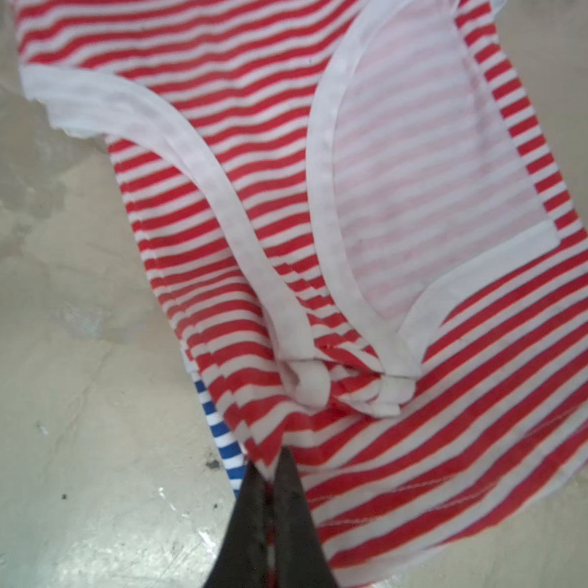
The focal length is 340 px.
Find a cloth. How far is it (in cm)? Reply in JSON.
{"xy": [443, 356], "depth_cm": 15.2}
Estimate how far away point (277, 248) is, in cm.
15.1
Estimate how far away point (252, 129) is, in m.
0.156
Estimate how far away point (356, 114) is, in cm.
16.0
